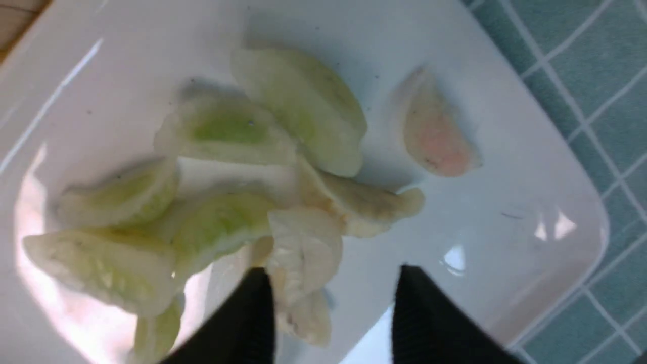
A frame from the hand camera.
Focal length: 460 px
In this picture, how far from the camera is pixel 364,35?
It's about 17.4 centimeters away.
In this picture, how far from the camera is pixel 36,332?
It's about 18.5 centimeters away.
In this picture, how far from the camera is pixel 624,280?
It's about 24.3 centimeters away.
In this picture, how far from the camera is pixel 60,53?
It's about 14.3 centimeters away.
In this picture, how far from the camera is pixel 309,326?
It's about 20.8 centimeters away.
